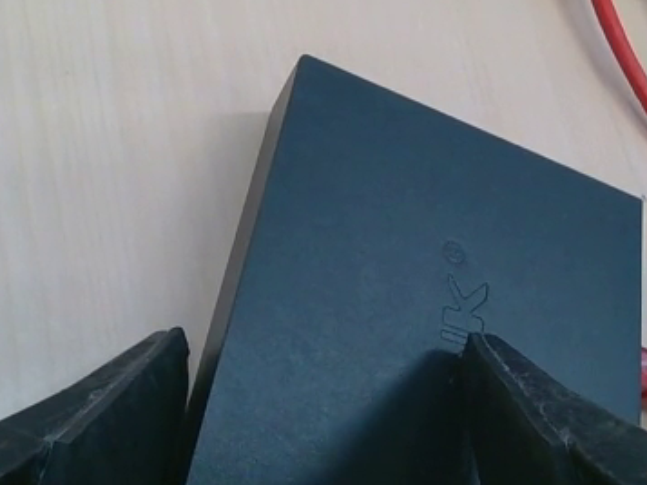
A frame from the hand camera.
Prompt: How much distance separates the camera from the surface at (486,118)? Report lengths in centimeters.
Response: 20.8 cm

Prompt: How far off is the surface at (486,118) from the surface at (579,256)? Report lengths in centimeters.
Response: 6.1 cm

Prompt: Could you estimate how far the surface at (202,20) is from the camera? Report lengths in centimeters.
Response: 18.6 cm

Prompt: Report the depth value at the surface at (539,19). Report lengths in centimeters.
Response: 23.3 cm

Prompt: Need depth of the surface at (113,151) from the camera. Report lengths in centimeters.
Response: 16.4 cm

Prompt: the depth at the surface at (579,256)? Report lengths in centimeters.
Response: 16.3 cm

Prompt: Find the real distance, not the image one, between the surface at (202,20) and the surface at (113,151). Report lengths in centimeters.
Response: 4.6 cm

